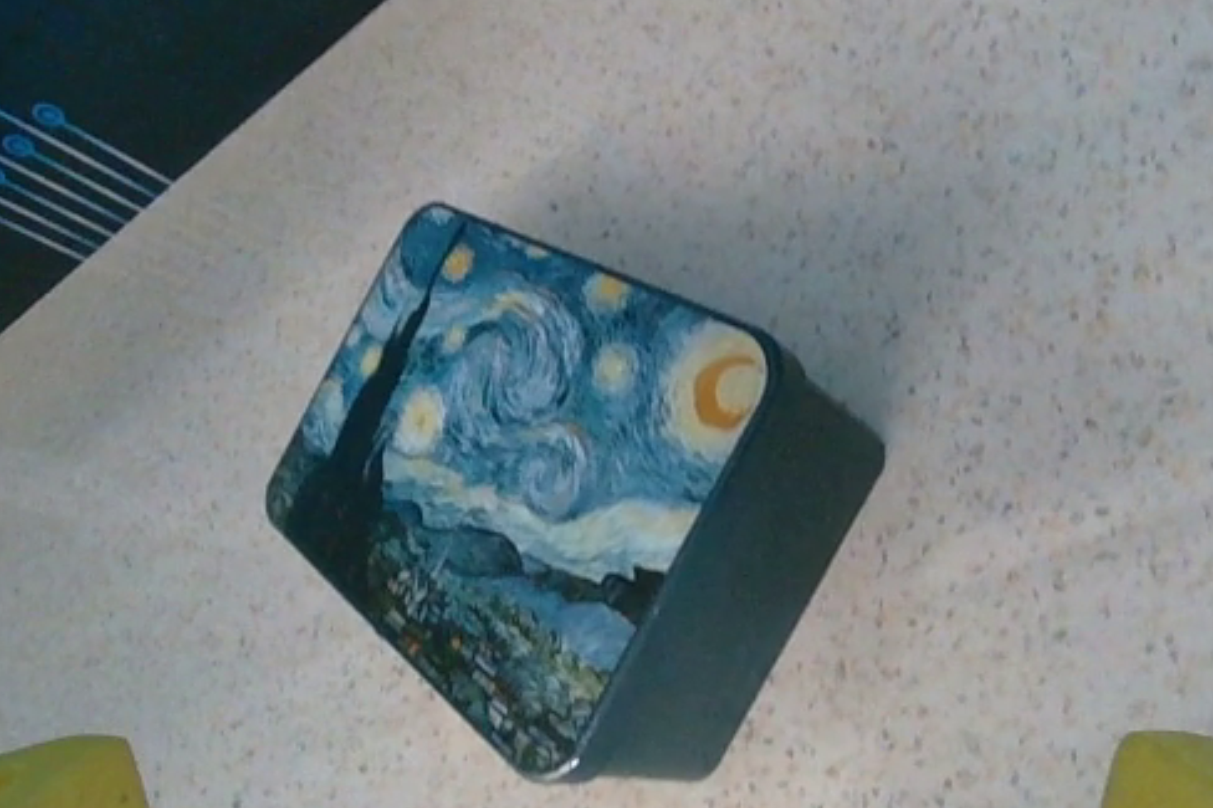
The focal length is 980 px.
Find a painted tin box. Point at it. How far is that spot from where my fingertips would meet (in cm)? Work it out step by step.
Where the fingertips would meet: pixel (619, 784), depth ≈ 9.3 cm
Painted tin box: pixel (570, 481), depth ≈ 26.6 cm
Ahead = object depth − fingertip depth = 26.6 − 9.3 = 17.3 cm
Right of the fingertips ≈ -1.1 cm
Down from the fingertips ≈ -1.9 cm
Straight-line distance = √(ahead² + right² + down²) = √(17.3² + (-1.1)² + (-1.9)²) = 17.4 cm
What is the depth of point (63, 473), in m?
0.63
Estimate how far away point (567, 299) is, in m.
0.29
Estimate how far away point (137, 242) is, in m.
0.67
